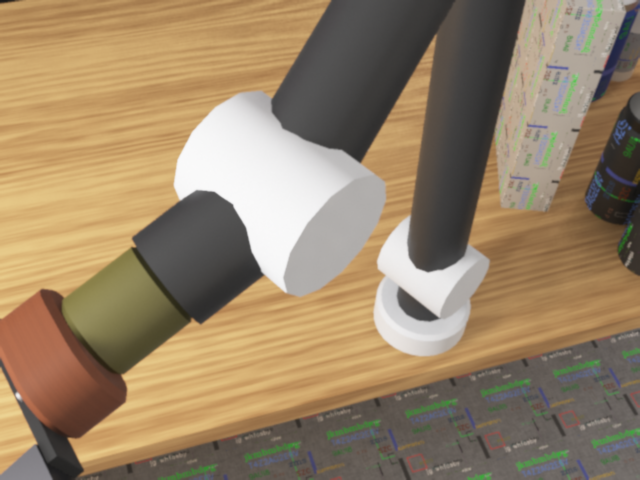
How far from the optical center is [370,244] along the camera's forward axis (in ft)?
3.184

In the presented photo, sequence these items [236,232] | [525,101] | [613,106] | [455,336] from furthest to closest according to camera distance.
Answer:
[613,106], [525,101], [455,336], [236,232]

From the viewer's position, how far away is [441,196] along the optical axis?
72.1 centimetres

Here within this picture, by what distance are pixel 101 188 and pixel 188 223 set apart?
0.608 m

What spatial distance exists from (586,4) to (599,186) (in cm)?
24.3

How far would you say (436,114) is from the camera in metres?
0.659

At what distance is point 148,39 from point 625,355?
110.8 cm

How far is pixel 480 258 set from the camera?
811mm

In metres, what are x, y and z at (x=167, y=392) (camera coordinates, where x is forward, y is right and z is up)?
(0.845, -0.142, -0.142)

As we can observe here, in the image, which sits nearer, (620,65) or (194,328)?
(194,328)

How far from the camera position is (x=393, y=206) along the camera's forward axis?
1007 mm

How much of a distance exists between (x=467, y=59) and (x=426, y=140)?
3.95 inches

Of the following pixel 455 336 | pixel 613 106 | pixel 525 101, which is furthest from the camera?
pixel 613 106

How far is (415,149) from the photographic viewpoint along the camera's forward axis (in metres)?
1.065

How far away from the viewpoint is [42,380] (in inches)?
15.85

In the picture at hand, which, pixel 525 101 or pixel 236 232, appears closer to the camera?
pixel 236 232

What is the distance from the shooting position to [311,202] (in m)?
0.400

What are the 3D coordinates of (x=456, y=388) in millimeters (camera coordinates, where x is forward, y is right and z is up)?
(1680, 253, -275)

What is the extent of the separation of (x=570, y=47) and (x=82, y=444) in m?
0.571

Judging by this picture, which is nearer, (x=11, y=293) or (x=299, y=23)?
(x=11, y=293)

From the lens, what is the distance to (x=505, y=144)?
1020 mm

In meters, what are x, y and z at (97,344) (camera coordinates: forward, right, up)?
(0.413, -0.101, -0.048)

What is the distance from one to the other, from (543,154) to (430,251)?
235 millimetres
